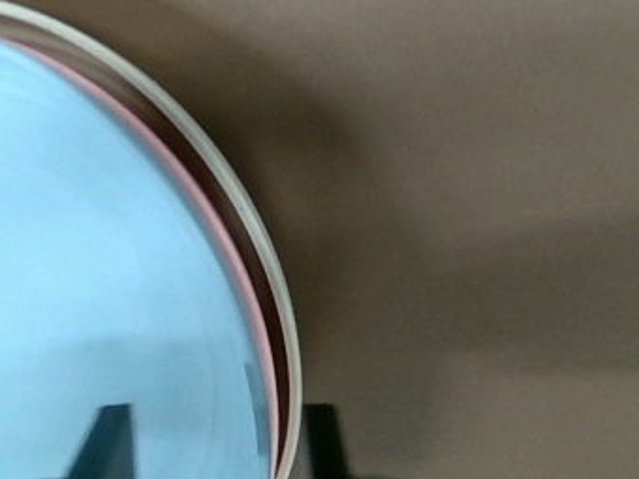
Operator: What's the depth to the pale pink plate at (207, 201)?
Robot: It's 167 millimeters away.
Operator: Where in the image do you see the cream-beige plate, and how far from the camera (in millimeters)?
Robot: (260, 243), 183 millimeters
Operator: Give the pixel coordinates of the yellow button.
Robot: I don't see a yellow button.
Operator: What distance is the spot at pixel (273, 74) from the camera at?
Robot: That's 183 millimeters.
